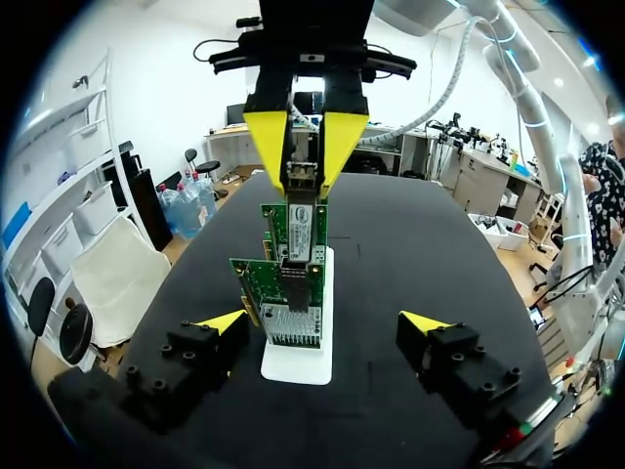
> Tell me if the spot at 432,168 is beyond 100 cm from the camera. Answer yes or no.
yes
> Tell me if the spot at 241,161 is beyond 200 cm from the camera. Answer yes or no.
yes
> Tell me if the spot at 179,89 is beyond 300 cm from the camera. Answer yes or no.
no
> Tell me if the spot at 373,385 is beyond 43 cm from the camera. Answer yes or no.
no
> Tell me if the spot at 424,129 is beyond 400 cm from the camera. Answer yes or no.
no
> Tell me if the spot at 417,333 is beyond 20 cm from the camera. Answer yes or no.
no
